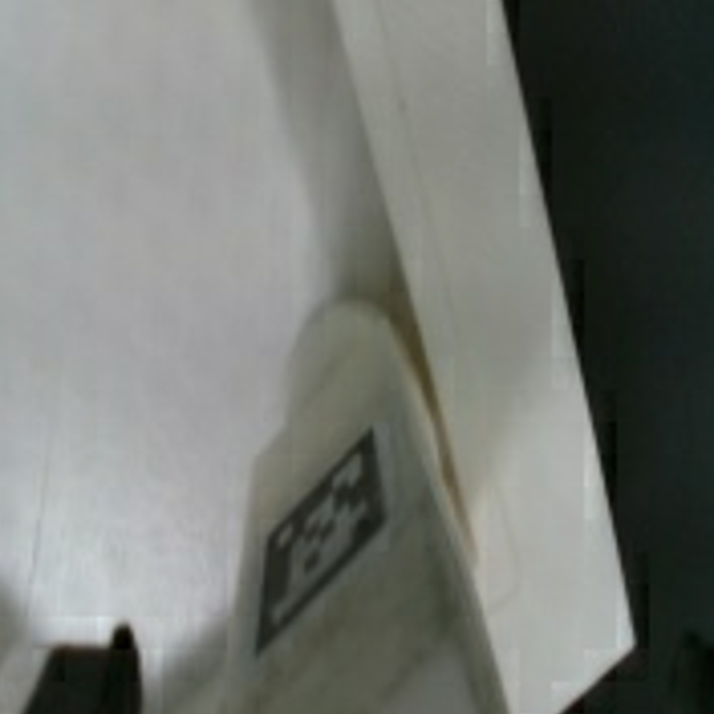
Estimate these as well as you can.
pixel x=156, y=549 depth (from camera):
15.5 cm
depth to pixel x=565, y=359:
12.8 cm
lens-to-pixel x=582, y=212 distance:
15.1 cm
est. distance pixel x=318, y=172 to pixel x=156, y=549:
6.4 cm
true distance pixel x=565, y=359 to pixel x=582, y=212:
3.3 cm
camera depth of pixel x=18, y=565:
15.3 cm
